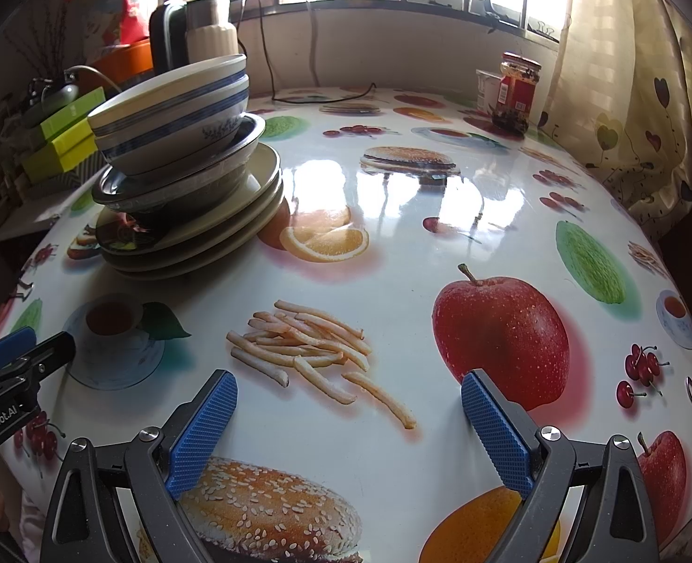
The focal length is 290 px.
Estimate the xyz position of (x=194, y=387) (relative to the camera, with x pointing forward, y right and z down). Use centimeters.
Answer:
(11.3, -7.0, 4.8)

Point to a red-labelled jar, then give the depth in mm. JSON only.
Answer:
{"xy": [515, 91], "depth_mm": 311}

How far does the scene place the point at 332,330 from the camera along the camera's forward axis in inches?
5.26

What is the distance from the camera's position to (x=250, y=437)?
3.90 inches

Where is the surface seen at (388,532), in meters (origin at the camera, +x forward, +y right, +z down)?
(0.074, 0.015, 0.090)

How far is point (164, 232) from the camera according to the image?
0.140m

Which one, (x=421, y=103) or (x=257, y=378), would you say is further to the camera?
(x=421, y=103)

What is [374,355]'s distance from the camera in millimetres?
125

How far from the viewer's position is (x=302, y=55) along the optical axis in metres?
0.497

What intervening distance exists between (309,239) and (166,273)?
0.293 ft

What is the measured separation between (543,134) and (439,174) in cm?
37.8

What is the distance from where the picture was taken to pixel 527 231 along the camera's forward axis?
0.187 meters

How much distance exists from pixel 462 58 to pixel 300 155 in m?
0.517

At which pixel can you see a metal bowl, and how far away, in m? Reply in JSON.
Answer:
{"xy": [180, 189], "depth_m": 0.126}

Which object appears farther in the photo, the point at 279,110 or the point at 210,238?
the point at 279,110

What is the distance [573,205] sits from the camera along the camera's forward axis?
8.66 inches

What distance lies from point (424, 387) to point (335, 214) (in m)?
0.127

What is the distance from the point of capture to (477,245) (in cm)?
17.3

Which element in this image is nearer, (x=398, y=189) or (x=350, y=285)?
(x=350, y=285)
